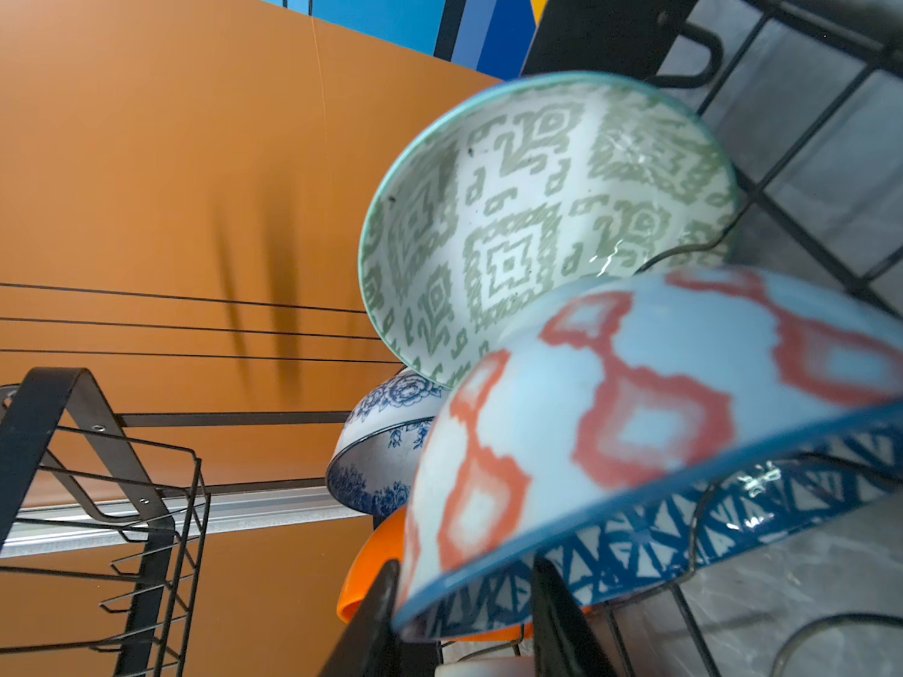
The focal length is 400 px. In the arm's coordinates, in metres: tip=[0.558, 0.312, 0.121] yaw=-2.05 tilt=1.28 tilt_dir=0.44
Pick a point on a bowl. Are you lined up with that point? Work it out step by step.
Bowl: at (571, 173)
Going straight down, the gripper lands at: (707, 541)
Gap right in the picture ~ -0.024 m
Gap up in the picture ~ 0.120 m
Picture right, in the arm's axes = (cos(yaw), sin(yaw)) = (cos(-2.05), sin(-2.05)) = (-0.461, -0.887)
Picture up, in the arm's axes = (-sin(yaw), cos(yaw)) = (0.887, -0.461)
Move = gap right * picture right + gap up * picture up = -0.024 * (-0.461, -0.887) + 0.120 * (0.887, -0.461) = (0.118, -0.034) m
New position = tip + move = (0.558, 0.312) + (0.118, -0.034) = (0.676, 0.278) m
Length of the move = sqrt(0.118**2 + (-0.034)**2) = 0.123 m
Lined up (within 0.02 m)? 0.123 >= 0.02, so no
